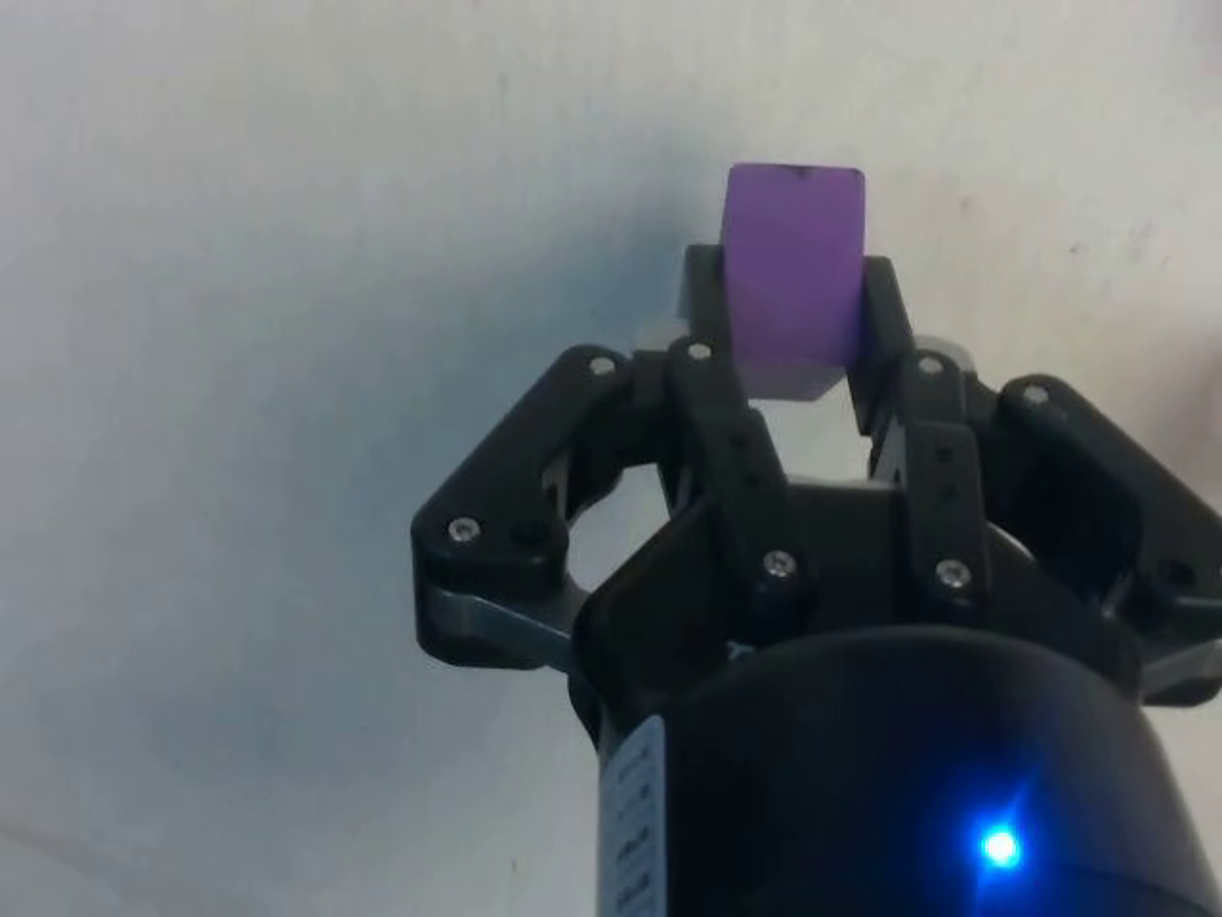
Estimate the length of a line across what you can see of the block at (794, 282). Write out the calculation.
True size ≈ 2.4 cm
Opposite edges: (724, 282), (862, 282)
Size in the image = 862 − 724 = 138 px
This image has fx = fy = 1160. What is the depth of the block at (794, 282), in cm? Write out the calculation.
Depth = focal length × true size ÷ size in the image = 1160 × 2.4 ÷ 138 = 20.2 cm
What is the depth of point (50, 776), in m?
0.445
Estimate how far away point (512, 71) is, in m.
0.299
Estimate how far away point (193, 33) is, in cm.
29.6
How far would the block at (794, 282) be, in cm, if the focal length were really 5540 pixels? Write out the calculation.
Depth = focal length × true size ÷ size in the image = 5540 × 2.4 ÷ 138 = 96.3 cm
